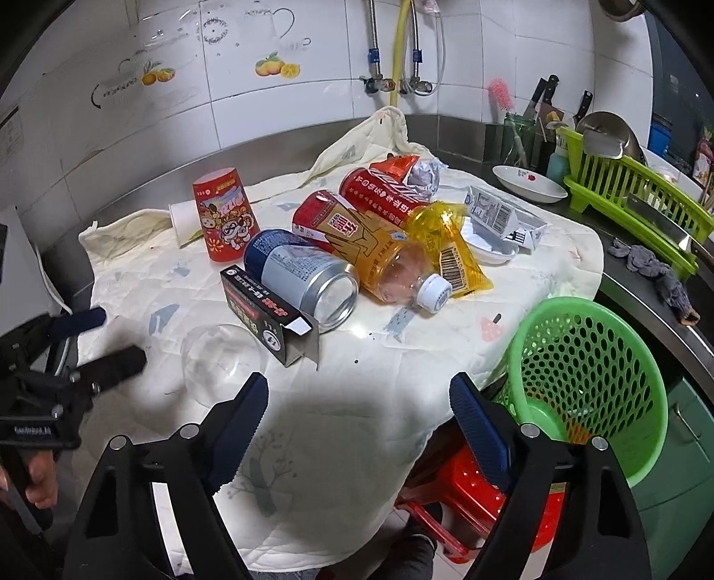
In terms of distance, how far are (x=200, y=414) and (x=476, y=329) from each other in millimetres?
247

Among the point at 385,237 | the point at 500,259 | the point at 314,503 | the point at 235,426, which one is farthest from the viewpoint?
the point at 500,259

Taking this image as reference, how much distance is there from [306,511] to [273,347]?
13.1cm

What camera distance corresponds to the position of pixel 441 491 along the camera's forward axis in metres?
0.412

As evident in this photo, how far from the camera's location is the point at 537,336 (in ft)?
1.058

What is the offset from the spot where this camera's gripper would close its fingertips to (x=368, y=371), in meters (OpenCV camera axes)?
(0.009, 0.017, 0.080)

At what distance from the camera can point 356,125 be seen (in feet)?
1.852

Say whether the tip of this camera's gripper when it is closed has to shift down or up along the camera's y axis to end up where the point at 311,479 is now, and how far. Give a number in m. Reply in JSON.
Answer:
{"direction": "down", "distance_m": 0.079}

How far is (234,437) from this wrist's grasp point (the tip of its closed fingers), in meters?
0.068

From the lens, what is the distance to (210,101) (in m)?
0.362

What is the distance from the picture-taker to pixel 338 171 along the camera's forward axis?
1.819 ft

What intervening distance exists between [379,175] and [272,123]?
34.6 centimetres

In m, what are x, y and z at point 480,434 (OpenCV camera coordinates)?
(0.043, 0.045, 0.080)

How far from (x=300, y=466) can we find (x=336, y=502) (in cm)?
3.6

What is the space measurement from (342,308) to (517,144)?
0.748 meters

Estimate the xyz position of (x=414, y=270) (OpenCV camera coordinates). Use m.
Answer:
(0.049, -0.027, 0.225)

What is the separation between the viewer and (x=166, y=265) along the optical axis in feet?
1.124

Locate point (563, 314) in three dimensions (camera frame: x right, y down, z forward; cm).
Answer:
(28.9, 1.5, 30.1)

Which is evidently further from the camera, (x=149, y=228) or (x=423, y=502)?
(x=423, y=502)

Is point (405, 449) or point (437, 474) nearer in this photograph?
point (405, 449)

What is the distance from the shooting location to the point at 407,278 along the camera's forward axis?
22.6 centimetres

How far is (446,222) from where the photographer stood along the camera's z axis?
23.1cm

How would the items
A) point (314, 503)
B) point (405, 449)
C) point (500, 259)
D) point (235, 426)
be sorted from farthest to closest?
point (500, 259), point (405, 449), point (314, 503), point (235, 426)

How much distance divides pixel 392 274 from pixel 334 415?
12.0 centimetres

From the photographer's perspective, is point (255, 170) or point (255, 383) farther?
point (255, 170)

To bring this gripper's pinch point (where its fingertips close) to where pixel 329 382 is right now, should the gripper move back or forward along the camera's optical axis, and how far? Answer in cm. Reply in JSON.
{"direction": "forward", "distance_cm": 7.5}

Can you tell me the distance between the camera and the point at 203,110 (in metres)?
0.365
